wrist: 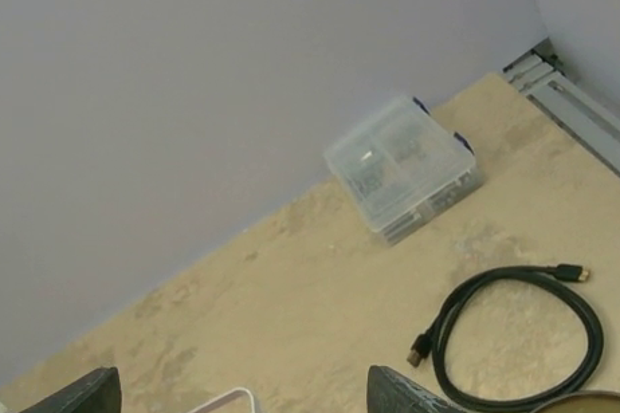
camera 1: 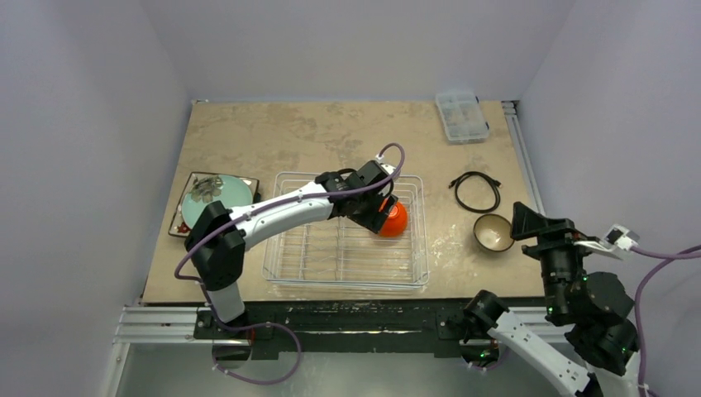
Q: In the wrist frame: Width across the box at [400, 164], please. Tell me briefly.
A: I'd say 5.5 inches.
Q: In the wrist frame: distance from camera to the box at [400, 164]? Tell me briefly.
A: The camera is 27.4 inches from the box at [400, 164].
